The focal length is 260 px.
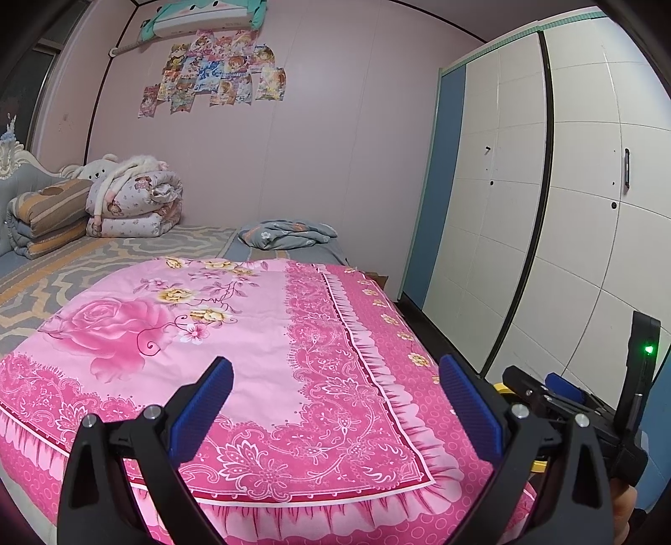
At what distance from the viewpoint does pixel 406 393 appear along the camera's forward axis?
0.39 metres

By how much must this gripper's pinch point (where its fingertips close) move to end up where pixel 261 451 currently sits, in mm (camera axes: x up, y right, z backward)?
(-155, -84, -111)

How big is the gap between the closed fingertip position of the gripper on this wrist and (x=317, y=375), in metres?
0.30

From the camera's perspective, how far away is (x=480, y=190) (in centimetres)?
118.8

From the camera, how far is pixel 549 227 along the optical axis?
0.76m

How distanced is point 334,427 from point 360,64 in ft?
7.09

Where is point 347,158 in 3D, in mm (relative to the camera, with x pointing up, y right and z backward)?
(912, 82, -1691)

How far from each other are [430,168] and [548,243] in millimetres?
1232

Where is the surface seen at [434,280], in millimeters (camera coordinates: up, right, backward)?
(31, 660, -1632)

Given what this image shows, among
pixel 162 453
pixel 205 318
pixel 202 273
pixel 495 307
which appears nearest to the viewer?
pixel 162 453

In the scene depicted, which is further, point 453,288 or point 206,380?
point 453,288

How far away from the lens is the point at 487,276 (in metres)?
1.14

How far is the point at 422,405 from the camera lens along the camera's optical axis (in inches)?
14.37

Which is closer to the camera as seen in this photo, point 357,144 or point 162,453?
point 162,453

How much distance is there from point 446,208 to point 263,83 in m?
1.57

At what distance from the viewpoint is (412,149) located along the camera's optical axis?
67.40 inches

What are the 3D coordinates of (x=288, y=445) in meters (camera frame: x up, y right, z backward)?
(-0.188, -0.055, -0.259)

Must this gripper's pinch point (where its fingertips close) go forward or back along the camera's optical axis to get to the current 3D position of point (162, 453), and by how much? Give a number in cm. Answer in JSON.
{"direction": "back", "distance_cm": 8.7}

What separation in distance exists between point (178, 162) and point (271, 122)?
758 millimetres

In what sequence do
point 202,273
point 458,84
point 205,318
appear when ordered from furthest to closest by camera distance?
point 458,84, point 202,273, point 205,318

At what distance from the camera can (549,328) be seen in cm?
73.5

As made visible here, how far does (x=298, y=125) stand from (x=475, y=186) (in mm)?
1238

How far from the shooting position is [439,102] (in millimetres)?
1542

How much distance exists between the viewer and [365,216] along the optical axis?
1.87 m

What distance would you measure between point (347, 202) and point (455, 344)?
121.7 centimetres

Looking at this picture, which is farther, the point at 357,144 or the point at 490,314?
the point at 357,144

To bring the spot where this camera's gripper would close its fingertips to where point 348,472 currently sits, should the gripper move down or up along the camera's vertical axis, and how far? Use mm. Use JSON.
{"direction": "down", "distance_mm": 169}
